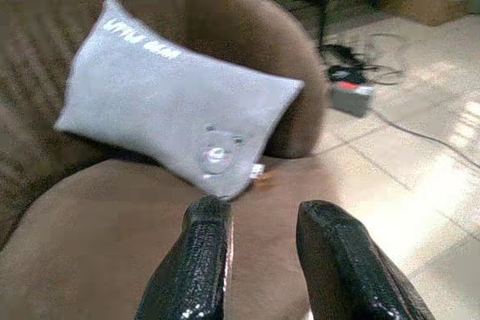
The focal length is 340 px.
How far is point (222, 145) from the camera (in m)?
0.55
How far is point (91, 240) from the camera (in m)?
0.55
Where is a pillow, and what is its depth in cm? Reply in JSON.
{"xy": [202, 114], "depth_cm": 55.3}
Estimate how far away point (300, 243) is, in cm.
10.1
